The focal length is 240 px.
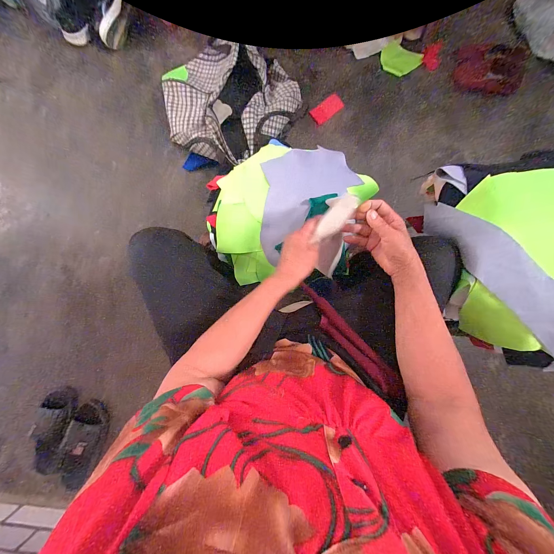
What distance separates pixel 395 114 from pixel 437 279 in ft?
2.653

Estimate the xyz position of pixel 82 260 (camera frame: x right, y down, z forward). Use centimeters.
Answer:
(-73.2, -6.3, 90.4)

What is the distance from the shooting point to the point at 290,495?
17.4cm

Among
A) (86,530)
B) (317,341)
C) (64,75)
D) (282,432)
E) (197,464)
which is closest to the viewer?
(86,530)

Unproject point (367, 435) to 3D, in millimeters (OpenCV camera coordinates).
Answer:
(90, 158, 240)

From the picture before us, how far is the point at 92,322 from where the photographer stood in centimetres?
90.9

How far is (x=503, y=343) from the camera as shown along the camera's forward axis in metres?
0.429

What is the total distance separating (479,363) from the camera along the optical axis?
1.552 feet

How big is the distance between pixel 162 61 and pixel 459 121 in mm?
1147

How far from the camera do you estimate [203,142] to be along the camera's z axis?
2.725 feet

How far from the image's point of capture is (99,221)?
2.964ft

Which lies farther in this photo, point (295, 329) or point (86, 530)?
point (295, 329)

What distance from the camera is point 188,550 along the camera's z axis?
147 millimetres

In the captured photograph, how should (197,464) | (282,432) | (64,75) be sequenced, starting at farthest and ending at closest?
(64,75) > (282,432) > (197,464)

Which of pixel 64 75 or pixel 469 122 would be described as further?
pixel 64 75

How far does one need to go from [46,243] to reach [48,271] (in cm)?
10.8

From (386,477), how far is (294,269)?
27.3 cm

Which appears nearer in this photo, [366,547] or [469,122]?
[366,547]

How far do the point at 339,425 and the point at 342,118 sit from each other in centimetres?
104.9

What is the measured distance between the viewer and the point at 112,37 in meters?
0.909

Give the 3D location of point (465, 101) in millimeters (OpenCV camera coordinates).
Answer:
(682, -636, 870)

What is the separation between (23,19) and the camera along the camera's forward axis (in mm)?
978

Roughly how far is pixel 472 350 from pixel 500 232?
0.238 m
